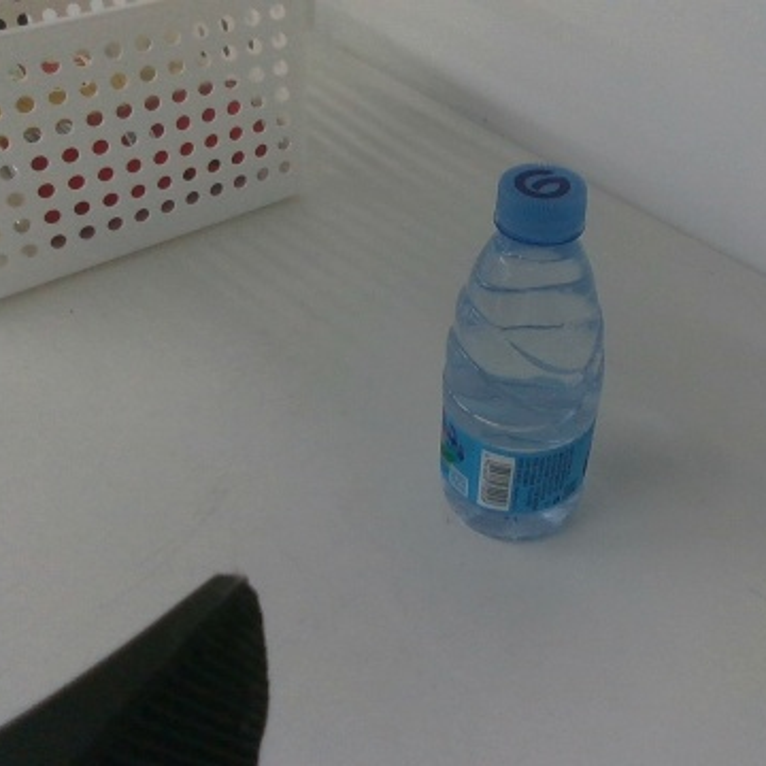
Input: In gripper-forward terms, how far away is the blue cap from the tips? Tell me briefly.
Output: Approx. 23.5 centimetres.
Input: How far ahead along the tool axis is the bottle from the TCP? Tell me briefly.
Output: That'd be 23.7 centimetres.
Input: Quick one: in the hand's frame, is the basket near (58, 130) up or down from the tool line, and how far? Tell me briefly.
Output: 2.3 centimetres up in the wrist view.
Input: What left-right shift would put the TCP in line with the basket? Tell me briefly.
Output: Just about 22.2 centimetres left.
